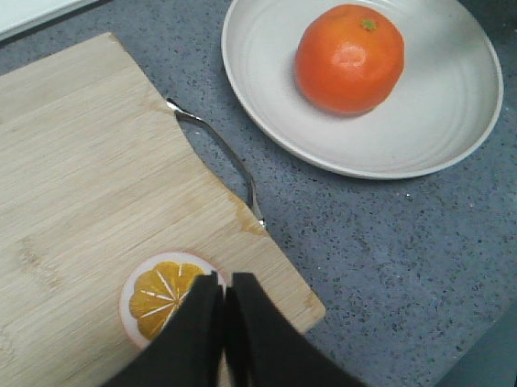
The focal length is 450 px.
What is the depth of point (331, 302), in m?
0.26
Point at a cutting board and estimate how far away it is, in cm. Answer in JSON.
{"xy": [68, 176], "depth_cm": 26.7}
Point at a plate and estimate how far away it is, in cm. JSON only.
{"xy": [440, 112], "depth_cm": 33.6}
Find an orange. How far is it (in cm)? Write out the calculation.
Position in the image: (350, 50)
Endpoints: (303, 37), (395, 83)
Span in pixels = √((395 − 303)² + (83 − 37)²) = 103 px
Physical span ≈ 6.8 cm
Depth = focal length × physical span / span in pixels = 450 × 6.8 / 103 = 29.7 cm
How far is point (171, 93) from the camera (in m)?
0.32
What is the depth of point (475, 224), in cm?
29.5
